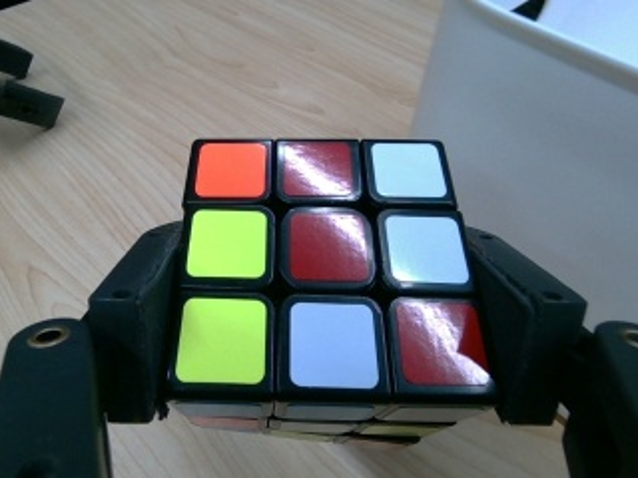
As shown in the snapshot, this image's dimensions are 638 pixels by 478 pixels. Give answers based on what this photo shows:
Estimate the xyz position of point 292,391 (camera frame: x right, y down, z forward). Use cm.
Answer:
(-0.5, 2.7, 7.6)

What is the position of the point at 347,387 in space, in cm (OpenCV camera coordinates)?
(0.5, 2.6, 7.7)

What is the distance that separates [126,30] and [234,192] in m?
0.388

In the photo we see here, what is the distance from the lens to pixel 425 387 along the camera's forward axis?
0.256 ft

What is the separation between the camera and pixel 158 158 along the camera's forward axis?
29.0cm

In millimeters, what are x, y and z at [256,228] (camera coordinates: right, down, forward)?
(-13, -2, 91)

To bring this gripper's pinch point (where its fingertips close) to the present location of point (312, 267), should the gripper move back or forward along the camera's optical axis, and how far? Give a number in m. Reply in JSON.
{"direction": "back", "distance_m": 0.025}

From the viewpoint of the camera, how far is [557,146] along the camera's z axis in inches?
4.86

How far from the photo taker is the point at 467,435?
0.194 metres

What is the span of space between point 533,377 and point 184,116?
30.2 centimetres

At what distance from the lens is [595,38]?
0.247 metres

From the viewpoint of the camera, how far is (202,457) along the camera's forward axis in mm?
179

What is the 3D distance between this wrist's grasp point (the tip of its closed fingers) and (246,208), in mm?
27

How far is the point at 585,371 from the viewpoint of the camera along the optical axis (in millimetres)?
70

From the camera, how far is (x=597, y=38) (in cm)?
24.7

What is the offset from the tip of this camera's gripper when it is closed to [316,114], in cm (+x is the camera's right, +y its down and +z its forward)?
(-0.1, -10.0, 21.5)

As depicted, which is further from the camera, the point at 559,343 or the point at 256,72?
the point at 256,72

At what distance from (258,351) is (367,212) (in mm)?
40

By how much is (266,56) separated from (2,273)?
26.7 cm

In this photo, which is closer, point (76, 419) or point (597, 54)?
point (76, 419)

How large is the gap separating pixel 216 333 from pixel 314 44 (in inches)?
14.43

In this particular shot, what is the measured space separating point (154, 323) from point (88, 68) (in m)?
0.365

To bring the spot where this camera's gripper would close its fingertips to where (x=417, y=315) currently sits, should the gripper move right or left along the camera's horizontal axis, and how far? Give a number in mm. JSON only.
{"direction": "right", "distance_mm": 20}

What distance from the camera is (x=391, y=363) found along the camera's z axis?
8.0 centimetres

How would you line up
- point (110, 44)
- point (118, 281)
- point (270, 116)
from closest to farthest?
point (118, 281)
point (270, 116)
point (110, 44)

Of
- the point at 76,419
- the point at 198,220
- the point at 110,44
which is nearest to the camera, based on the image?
the point at 76,419

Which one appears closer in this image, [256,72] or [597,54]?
[597,54]
